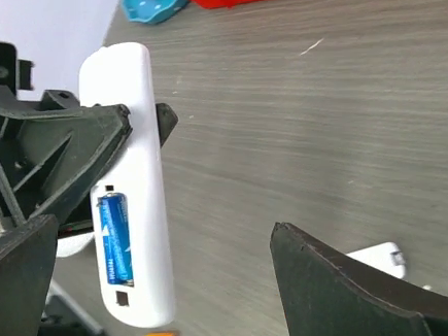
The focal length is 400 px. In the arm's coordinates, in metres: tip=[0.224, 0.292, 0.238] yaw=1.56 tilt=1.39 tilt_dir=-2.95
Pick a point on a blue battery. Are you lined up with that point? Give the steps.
Blue battery: pixel (114, 229)
Where the gripper would land if lowered vertically: (392, 294)
Error right in the picture ≈ -0.047 m
Error up in the picture ≈ 0.012 m
Picture right, in the arm's axes = (cos(yaw), sin(yaw)) = (cos(1.56), sin(1.56)) = (0.011, 1.000)
Picture up, in the arm's axes = (-sin(yaw), cos(yaw)) = (-1.000, 0.011)
Move = error right × picture right + error up × picture up = -0.047 × (0.011, 1.000) + 0.012 × (-1.000, 0.011) = (-0.013, -0.047) m
Target = tip + move = (0.224, 0.292) + (-0.013, -0.047) = (0.211, 0.245) m
Length of the move = √((-0.013)² + (-0.047)²) = 0.049 m
Lined up (within 0.02 m)? 0.049 ≥ 0.02, so no
